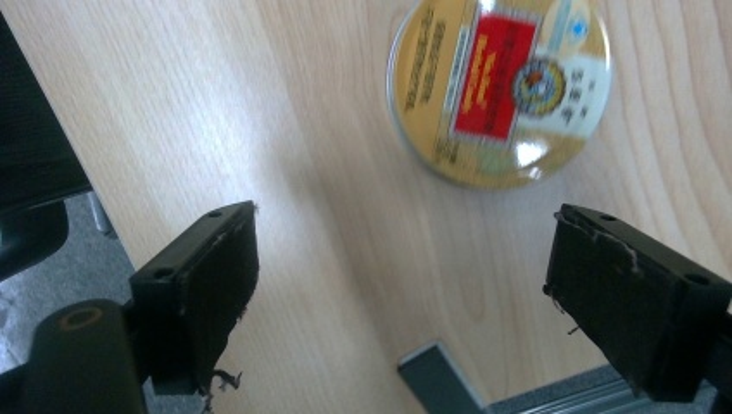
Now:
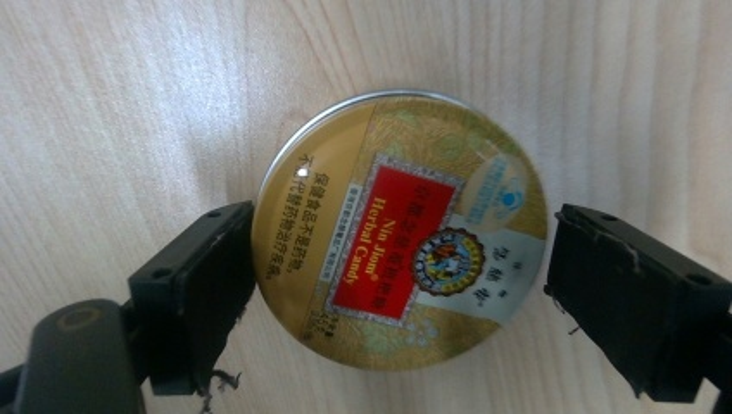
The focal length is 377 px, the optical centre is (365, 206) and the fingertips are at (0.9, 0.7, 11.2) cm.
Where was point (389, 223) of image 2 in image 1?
[491, 57]
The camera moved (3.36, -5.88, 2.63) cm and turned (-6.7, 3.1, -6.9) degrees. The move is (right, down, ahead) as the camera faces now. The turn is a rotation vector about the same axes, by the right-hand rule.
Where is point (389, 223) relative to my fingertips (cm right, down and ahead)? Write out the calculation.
Match in image 1: (491, 57)
Lens distortion: small
With the camera's turn undone = (491, 57) rotated by (6.7, -3.1, 6.9) degrees = (495, 23)
Shift in y = 23 - 223 = -200 px
Pixels from centre = 23 - 206 = -183 px
Depth = (focal length · move down - pixels from centre · move ahead) / shift = (377 · (-5.88) - (-183) · 2.63) / (-200) = (-2216.76 - (-481.29)) / (-200) = -1735.47 / (-200) = 8.7 cm
Right of the camera = (x - centre x) · depth / focal length = (389 - 365) · 8.7 / 377 = 0.6 cm
Down from the camera = (y - centre y) · depth / focal length = (223 - 206) · 8.7 / 377 = 0.4 cm
Offset = (right, down, depth) - fingertips = (0.6, 0.4, 8.7) - (0.9, 0.7, 11.2) = (-0.3, -0.3, -2.5) cm
Between the fingers? maybe
